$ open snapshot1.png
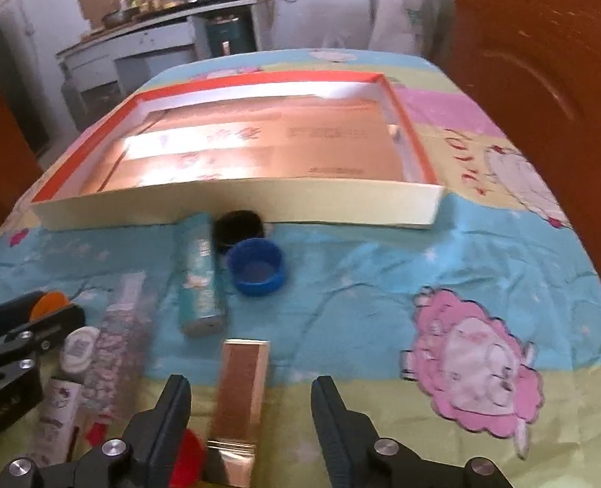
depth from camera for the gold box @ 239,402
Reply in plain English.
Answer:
The gold box @ 239,402 appears at a camera distance of 4.3 inches.
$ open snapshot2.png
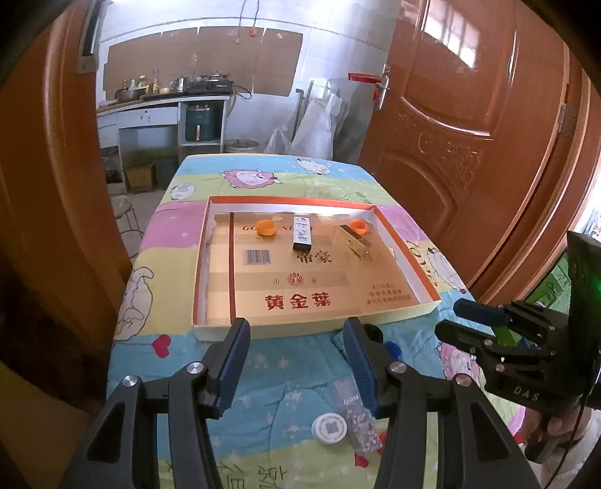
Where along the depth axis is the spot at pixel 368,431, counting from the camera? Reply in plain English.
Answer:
The spot at pixel 368,431 appears at a camera distance of 6.1 inches.
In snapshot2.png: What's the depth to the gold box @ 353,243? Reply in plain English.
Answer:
Looking through the camera, the gold box @ 353,243 is about 13.4 inches away.
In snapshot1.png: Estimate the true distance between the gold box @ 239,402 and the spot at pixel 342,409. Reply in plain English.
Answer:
The distance separating the gold box @ 239,402 and the spot at pixel 342,409 is roughly 1.7 inches.
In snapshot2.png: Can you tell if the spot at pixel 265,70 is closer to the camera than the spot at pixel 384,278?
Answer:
No.
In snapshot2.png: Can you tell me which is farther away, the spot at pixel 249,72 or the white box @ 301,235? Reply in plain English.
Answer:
From the camera's viewpoint, the farther of the spot at pixel 249,72 and the white box @ 301,235 is the spot at pixel 249,72.
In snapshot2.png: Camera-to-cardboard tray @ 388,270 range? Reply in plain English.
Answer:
In camera coordinates, the cardboard tray @ 388,270 has a depth of 13.1 inches.
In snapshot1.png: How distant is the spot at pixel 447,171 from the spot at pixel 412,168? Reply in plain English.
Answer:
The real-world distance between the spot at pixel 412,168 and the spot at pixel 447,171 is approximately 1.5 inches.
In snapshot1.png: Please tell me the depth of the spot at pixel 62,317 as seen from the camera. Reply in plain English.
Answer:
Relative to the camera, the spot at pixel 62,317 sits at a depth of 5.6 inches.
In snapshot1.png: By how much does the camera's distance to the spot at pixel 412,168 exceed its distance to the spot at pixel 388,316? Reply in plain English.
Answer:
Along the depth axis, the spot at pixel 412,168 lies beyond the spot at pixel 388,316 by 3.1 inches.
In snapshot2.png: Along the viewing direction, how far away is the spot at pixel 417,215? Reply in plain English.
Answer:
The camera depth at the spot at pixel 417,215 is 30.5 inches.
